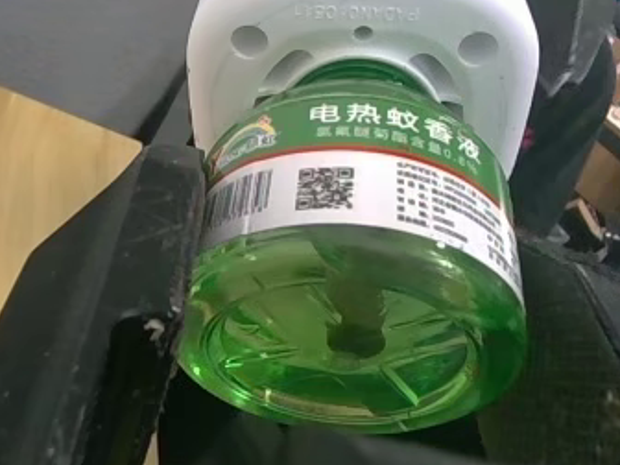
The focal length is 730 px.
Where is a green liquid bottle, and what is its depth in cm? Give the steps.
Pixel: (355, 294)
Opposite edges: (205, 224), (517, 269)
Apparent size = √((517 - 205)² + (269 - 224)²) = 315 px
True size ≈ 3.3 cm
Depth = focal length × true size / apparent size = 730 × 3.3 / 315 = 7.6 cm
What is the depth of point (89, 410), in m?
0.063
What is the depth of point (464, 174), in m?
0.080
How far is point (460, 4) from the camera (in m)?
0.093
